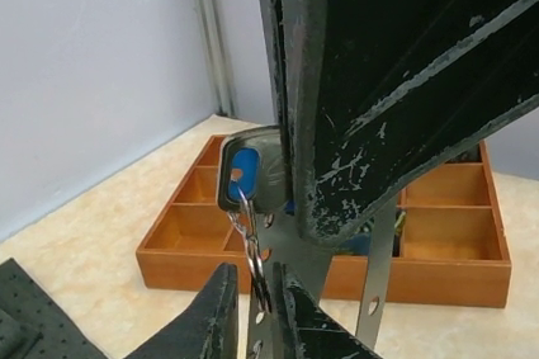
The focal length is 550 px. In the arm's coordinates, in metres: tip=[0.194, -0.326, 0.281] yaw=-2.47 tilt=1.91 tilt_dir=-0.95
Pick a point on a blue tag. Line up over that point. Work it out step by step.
Blue tag: at (244, 161)
Going straight down, the gripper lands at: (254, 280)
Error right in the image ≈ 0.003 m
Error up in the image ≈ -0.002 m
Image right, in the arm's axes = (cos(yaw), sin(yaw)) = (cos(-2.47), sin(-2.47)) = (-0.783, -0.622)
Image up, in the arm's axes = (-sin(yaw), cos(yaw)) = (0.622, -0.783)
Move = error right · image right + error up · image up = 0.003 · (-0.783, -0.622) + (-0.002) · (0.622, -0.783) = (-0.004, 0.000) m
Goal = tip + move = (0.194, -0.326) + (-0.004, 0.000) = (0.190, -0.326) m
Distance to move = √((-0.004)² + 0.000²) = 0.004 m
Lined up before the move (within 0.02 m)? 0.004 < 0.02, so yes
